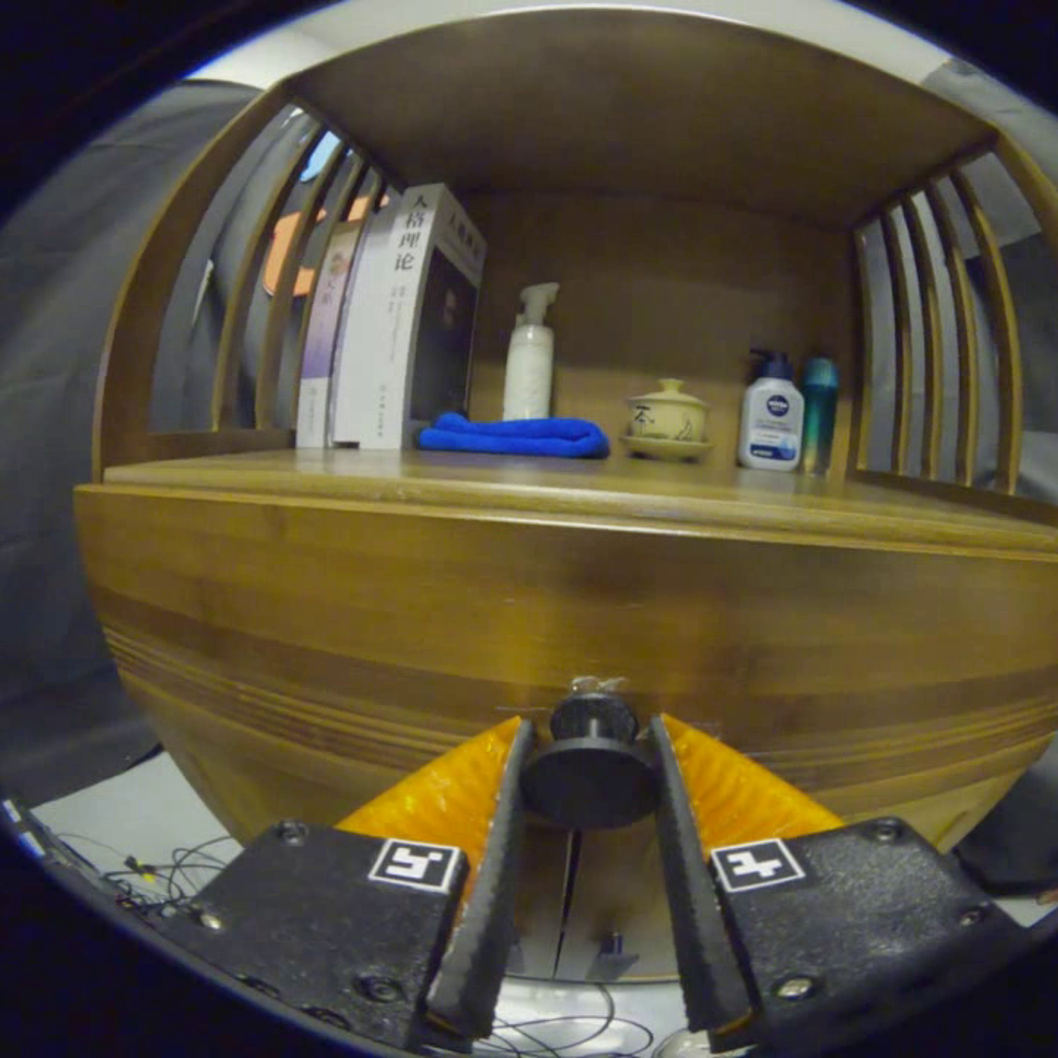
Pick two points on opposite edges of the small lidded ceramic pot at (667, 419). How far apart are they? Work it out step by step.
Real span ≈ 6.8 cm
Edges: (629, 418), (707, 422)
Apparent span = √((707 − 629)² + (422 − 418)²) = 78 px
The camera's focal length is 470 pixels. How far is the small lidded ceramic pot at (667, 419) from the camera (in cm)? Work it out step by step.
Depth = focal length × real span / apparent span = 470 × 6.8 / 78 = 41.0 cm
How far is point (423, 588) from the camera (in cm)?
13.7
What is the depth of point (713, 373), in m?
0.448
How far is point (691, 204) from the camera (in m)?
0.393
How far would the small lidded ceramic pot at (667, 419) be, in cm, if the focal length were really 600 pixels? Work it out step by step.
Depth = focal length × real span / apparent span = 600 × 6.8 / 78 = 52.3 cm
